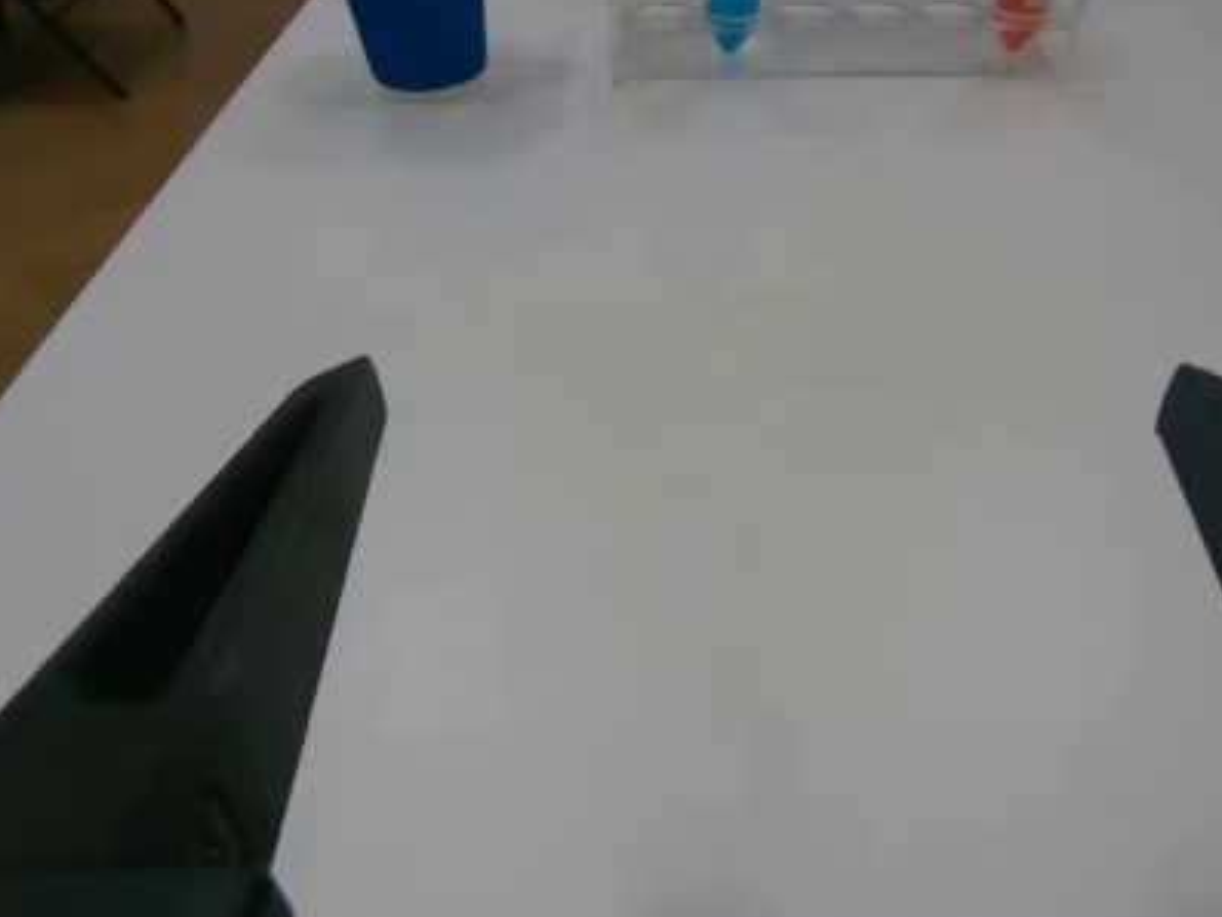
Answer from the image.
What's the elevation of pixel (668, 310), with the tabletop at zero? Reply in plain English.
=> It's 0.0cm up.
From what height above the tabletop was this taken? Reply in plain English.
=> It's 22.9cm up.
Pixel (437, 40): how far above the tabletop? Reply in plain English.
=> Its height is 3.2cm.
